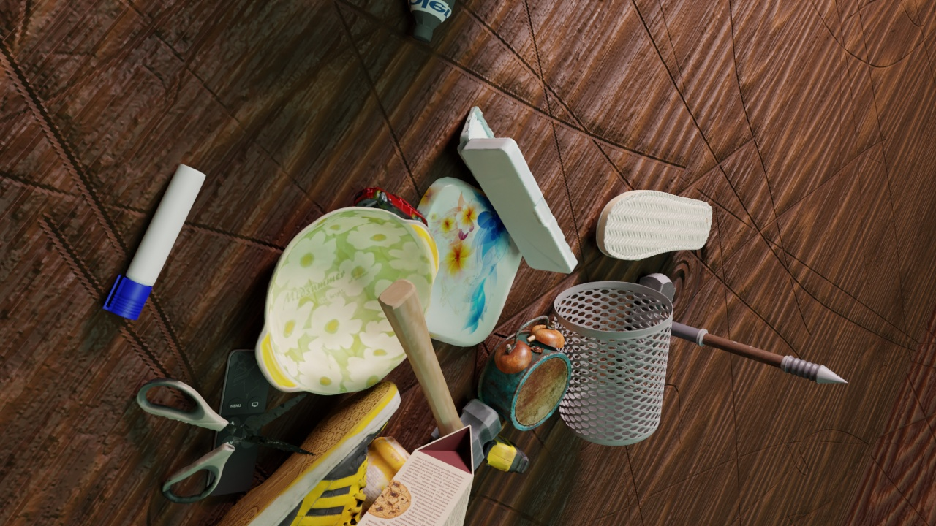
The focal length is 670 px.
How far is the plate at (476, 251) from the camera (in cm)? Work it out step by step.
Edge pixels: (455, 177), (468, 347)
Real size across the view: about 20.4 cm
Apparent size = sqrt((468 - 455)^2 + (347 - 177)^2) = 170 px
Depth = focal length * real size / apparent size = 670 * 20.4 / 170 = 80.4 cm
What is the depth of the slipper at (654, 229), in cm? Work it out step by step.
Edge pixels: (597, 223), (712, 223)
Real size across the view: about 17.6 cm
Apparent size = 712 - 597 = 115 px
Depth = focal length * real size / apparent size = 670 * 17.6 / 115 = 102.5 cm
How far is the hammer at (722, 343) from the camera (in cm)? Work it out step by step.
Edge pixels: (639, 278), (825, 384)
Real size across the view: about 31.0 cm
Apparent size = sqrt((825 - 639)^2 + (384 - 278)^2) = 214 px
Depth = focal length * real size / apparent size = 670 * 31.0 / 214 = 97.1 cm
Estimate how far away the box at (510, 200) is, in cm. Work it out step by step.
Edge pixels: (469, 111), (569, 272)
Real size across the view: about 22.1 cm
Apparent size = sqrt((569 - 469)^2 + (272 - 111)^2) = 190 px
Depth = focal length * real size / apparent size = 670 * 22.1 / 190 = 77.9 cm
